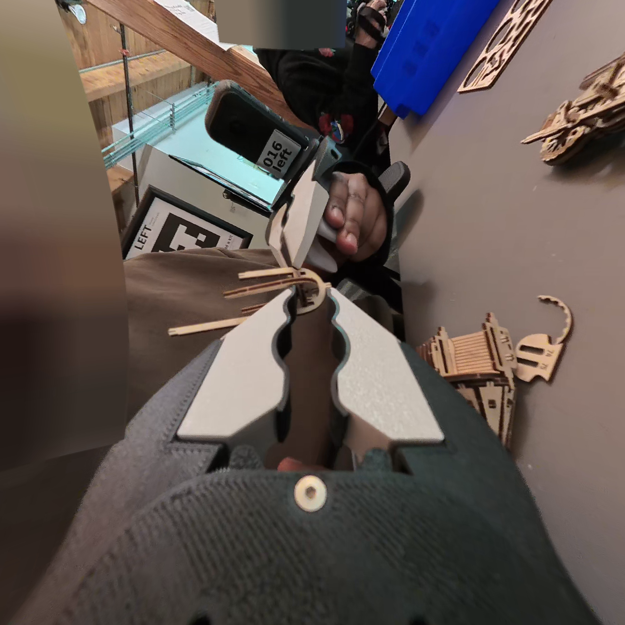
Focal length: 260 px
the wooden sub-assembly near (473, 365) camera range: 155 mm
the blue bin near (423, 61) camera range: 401 mm
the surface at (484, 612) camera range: 37 mm
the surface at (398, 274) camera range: 332 mm
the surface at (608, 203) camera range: 141 mm
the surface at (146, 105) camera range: 3932 mm
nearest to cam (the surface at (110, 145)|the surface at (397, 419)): The surface at (397, 419)
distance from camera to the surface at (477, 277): 206 mm
